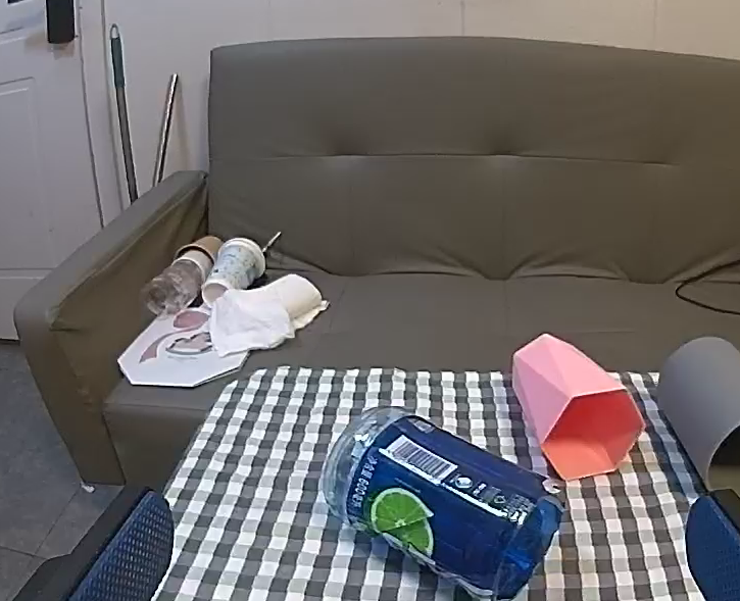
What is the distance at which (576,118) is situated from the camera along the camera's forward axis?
108.8cm

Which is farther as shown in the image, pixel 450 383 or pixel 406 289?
pixel 406 289

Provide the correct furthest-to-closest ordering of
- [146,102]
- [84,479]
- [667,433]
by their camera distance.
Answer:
[146,102] → [84,479] → [667,433]

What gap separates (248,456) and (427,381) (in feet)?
0.50

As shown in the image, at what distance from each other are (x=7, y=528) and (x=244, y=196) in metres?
0.81

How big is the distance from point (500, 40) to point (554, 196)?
0.32 m

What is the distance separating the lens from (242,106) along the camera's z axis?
3.870 feet

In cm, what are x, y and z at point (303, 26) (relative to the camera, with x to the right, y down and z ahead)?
(-14.4, -56.1, 119.8)

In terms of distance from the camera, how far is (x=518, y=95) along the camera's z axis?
1.09 metres

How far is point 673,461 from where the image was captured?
36.9cm

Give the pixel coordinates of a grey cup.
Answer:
[732,433]

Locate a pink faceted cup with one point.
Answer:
[579, 417]

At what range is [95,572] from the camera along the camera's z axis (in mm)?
82

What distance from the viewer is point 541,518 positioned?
27.4 cm

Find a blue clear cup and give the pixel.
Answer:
(441, 504)

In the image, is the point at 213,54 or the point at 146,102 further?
the point at 146,102

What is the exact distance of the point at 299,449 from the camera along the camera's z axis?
41.0 cm

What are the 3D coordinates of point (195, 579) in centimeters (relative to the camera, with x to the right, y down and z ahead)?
(-9.6, 14.7, 30.4)

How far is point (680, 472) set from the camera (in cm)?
35.8

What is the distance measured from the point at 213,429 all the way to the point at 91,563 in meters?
0.36
